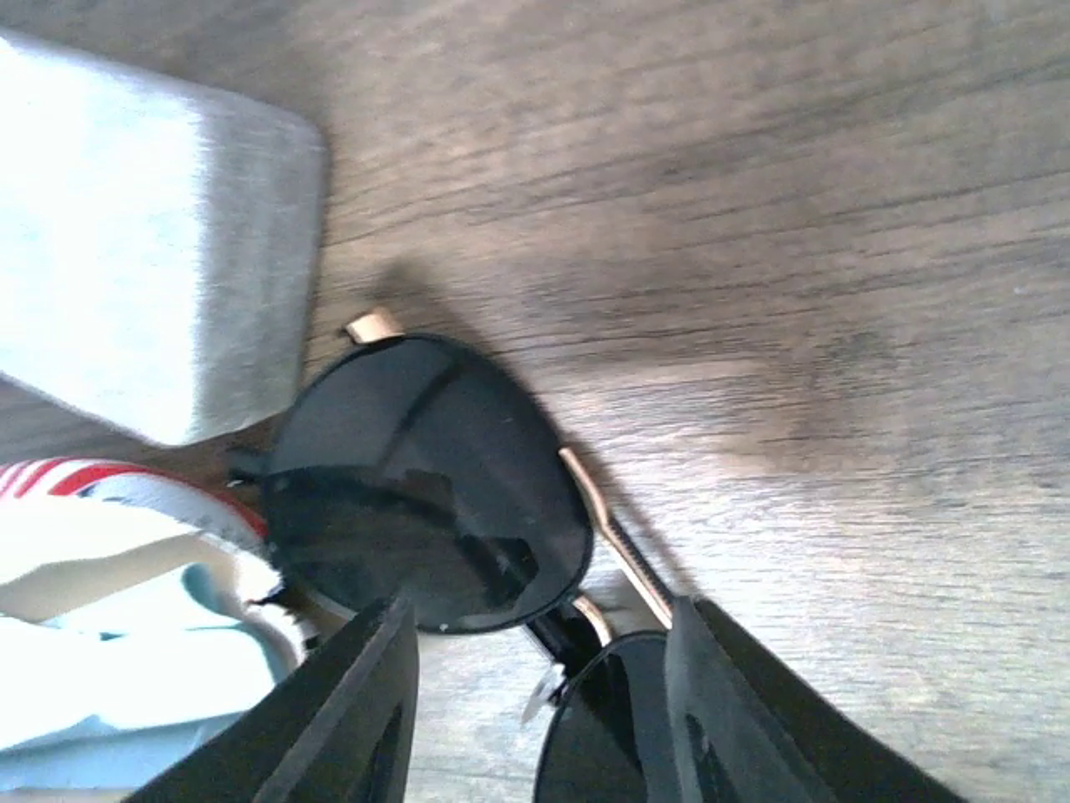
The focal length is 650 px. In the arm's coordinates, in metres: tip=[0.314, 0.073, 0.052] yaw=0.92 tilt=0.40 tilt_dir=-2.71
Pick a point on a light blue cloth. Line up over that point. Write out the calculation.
Light blue cloth: at (117, 686)
Where the gripper would land: (612, 525)
Offset right in the image ≈ -0.127 m
Offset up in the image ≈ -0.059 m
Image right, in the arm's axes = (cos(yaw), sin(yaw)) = (cos(0.92), sin(0.92)) = (0.606, 0.796)
Image up, in the arm's axes = (-sin(yaw), cos(yaw)) = (-0.796, 0.606)
Move = offset right × image right + offset up × image up = -0.127 × (0.606, 0.796) + (-0.059) × (-0.796, 0.606) = (-0.030, -0.137) m
Target = tip + move = (0.314, 0.073) + (-0.030, -0.137) = (0.284, -0.064) m
Distance to move = √((-0.030)² + (-0.137)²) = 0.140 m
Lined up already (within 0.02 m)? 0.140 ≥ 0.02, so no
